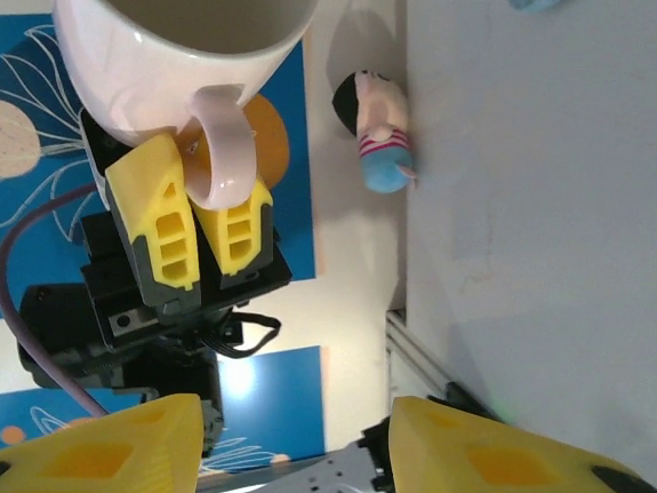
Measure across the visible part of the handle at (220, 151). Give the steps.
Actual span ≈ 3.8 cm
Endpoints: (220, 87), (220, 209)
Span in pixels = 209 − 87 = 122 px
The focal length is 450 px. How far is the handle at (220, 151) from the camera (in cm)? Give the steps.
Depth = focal length × actual span / span in pixels = 450 × 3.8 / 122 = 14.0 cm
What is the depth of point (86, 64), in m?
0.14
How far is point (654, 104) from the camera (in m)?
0.29
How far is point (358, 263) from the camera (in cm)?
75.7
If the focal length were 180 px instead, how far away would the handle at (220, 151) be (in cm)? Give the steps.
Depth = focal length × actual span / span in pixels = 180 × 3.8 / 122 = 5.6 cm
